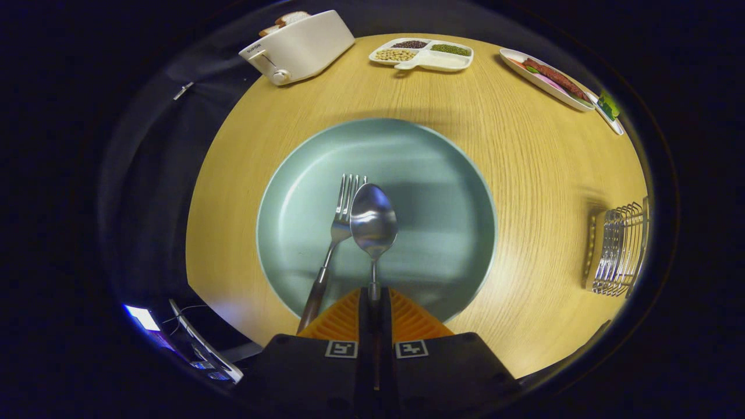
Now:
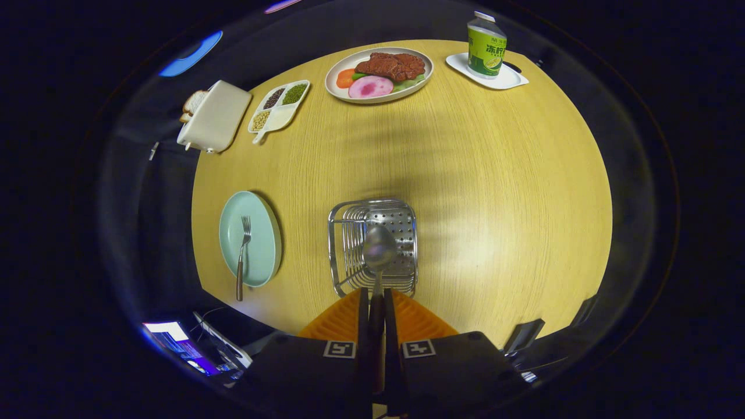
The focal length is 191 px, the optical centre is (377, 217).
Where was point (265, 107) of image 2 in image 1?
[399, 47]
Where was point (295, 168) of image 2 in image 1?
[496, 124]
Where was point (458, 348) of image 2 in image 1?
on the gripper
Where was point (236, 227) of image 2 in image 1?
[313, 195]
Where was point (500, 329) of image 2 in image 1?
out of view
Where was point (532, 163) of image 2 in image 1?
out of view
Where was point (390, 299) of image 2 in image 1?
on the gripper
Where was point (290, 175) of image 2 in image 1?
[487, 130]
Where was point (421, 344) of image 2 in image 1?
on the gripper
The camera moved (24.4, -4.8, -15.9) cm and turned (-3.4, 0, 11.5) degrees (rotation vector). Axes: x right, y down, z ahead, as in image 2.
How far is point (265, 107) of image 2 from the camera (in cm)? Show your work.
In image 1: (399, 47)
Lens distortion: too large to triangulate
Depth ≈ 33.0 cm
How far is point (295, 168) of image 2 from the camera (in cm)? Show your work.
In image 1: (496, 124)
Lens distortion: too large to triangulate
Depth ≈ 30.3 cm
